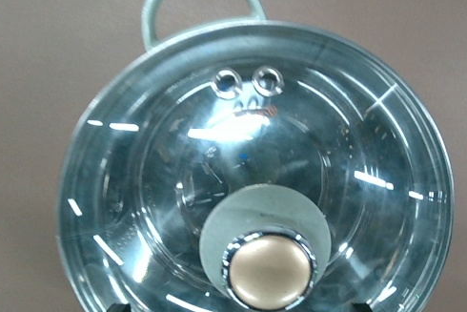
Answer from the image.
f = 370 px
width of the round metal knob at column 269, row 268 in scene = 4.0 centimeters
